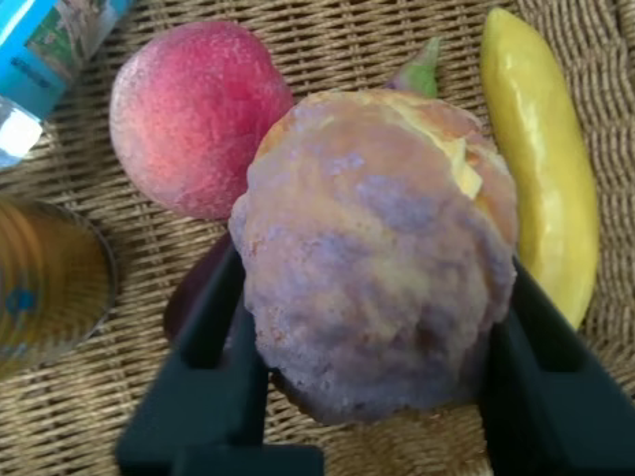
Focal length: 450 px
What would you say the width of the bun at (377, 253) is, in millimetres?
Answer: 65mm
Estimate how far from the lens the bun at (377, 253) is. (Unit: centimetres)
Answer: 8.5cm
